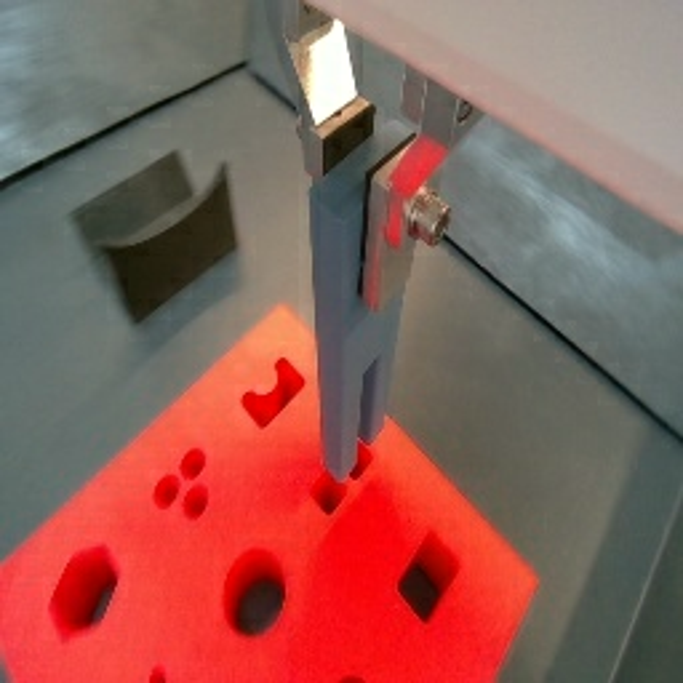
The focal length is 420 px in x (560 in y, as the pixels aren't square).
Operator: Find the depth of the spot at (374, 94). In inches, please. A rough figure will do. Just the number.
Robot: 19
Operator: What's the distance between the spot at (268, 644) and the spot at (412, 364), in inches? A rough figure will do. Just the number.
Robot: 8
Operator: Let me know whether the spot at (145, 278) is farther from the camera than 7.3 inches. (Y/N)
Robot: Y
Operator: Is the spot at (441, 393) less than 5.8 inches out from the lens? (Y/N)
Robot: N
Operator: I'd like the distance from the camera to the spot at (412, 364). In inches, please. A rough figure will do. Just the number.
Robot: 15
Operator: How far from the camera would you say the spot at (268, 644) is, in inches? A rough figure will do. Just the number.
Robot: 9
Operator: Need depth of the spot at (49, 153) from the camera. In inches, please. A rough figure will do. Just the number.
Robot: 19
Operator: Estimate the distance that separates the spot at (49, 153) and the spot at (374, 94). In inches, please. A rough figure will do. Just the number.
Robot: 15
